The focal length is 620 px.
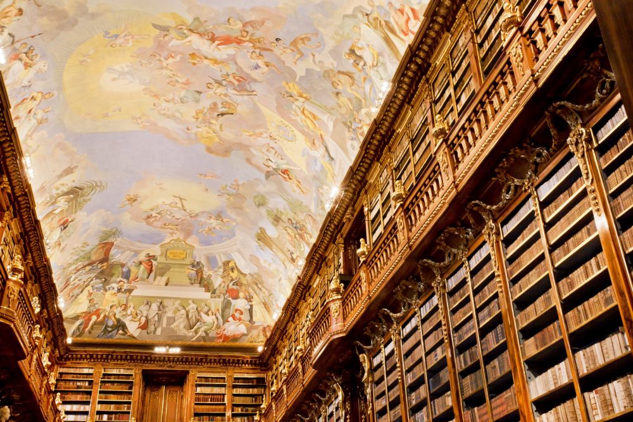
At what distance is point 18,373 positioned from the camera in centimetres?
1289

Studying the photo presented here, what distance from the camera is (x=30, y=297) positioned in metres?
14.8

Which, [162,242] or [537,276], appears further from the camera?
[162,242]

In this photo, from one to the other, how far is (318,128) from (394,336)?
5.90 m

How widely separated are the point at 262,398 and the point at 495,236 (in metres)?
15.0

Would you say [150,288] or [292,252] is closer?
[292,252]

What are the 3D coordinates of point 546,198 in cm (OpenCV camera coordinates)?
(224, -12, 602)

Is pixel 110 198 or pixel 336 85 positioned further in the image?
pixel 110 198

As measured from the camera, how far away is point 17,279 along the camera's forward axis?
11.2 metres

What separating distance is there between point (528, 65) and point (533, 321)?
2418 mm

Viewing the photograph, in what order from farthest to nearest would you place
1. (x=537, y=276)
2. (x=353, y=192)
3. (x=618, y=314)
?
(x=353, y=192) → (x=537, y=276) → (x=618, y=314)

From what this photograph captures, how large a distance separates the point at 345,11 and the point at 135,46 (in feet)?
15.5

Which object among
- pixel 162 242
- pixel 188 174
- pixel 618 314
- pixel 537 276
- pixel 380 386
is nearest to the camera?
pixel 618 314

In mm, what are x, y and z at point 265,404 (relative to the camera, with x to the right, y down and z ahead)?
(-1564, 5947, 19016)

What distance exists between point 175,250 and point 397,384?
44.1ft

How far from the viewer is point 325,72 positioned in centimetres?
1270

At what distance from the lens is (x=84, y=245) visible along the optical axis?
61.9ft

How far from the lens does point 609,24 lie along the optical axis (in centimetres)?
139

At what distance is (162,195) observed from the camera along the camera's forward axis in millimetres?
18516

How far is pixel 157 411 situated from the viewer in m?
19.7

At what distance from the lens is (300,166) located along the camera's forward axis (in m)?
15.4

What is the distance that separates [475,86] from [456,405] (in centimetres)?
398

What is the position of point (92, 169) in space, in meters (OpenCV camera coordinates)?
(-5.81, -1.07, 16.09)
